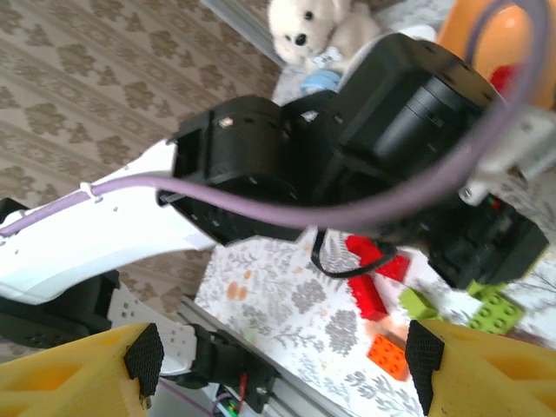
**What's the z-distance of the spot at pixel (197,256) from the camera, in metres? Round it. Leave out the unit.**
0.89

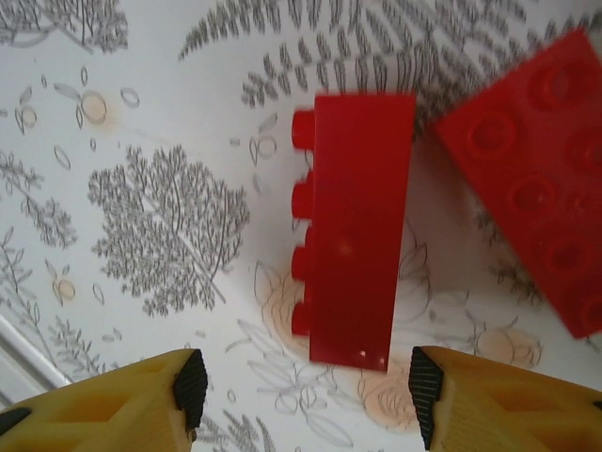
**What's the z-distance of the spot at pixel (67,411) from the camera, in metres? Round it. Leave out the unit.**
0.06

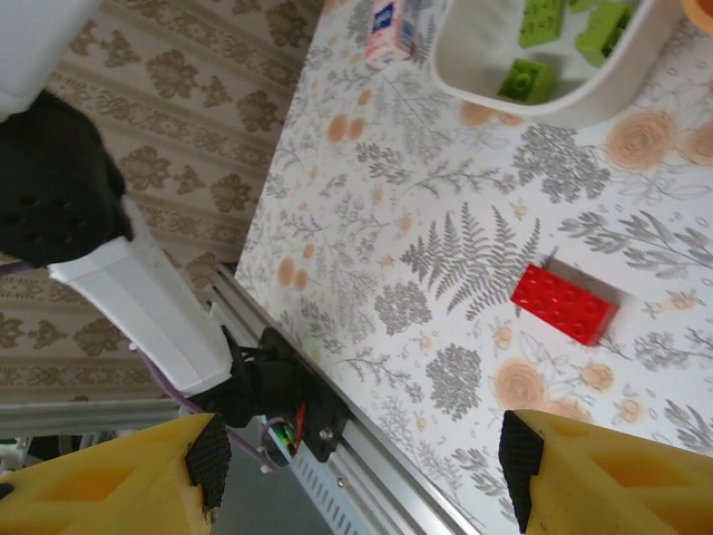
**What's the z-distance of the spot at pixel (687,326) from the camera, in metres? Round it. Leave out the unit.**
0.26

